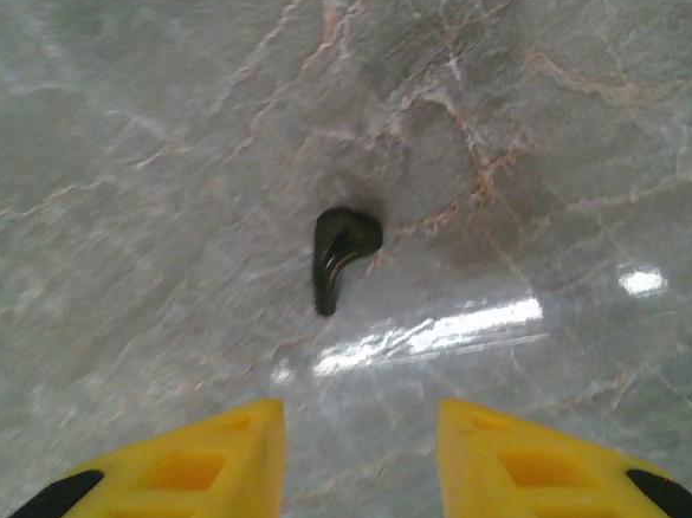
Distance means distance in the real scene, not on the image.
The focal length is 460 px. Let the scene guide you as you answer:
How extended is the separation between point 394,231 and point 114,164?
75 millimetres

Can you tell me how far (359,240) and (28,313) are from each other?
0.117 metres

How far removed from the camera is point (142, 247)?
5.18 inches

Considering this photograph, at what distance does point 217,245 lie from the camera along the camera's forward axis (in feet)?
0.414

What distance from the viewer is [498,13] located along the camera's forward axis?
8.9 centimetres

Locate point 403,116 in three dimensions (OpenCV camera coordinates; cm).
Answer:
(1.3, -3.2, 10.2)

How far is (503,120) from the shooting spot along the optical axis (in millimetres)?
98

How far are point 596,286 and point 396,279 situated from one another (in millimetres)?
49

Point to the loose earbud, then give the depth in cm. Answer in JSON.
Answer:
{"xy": [341, 251], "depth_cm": 11.1}

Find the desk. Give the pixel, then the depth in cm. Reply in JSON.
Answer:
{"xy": [117, 146], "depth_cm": 11.9}

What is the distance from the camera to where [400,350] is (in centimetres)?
12.9

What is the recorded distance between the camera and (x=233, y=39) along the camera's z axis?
0.102 m

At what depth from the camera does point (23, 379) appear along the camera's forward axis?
0.548ft

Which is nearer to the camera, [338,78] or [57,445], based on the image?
[338,78]

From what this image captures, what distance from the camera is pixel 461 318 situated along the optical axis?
0.121 m

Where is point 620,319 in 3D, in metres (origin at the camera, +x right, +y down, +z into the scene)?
(0.068, 0.015, 0.112)

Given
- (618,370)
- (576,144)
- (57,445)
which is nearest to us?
(576,144)

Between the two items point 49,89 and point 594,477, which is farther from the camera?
point 49,89

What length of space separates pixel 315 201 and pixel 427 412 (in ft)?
0.233
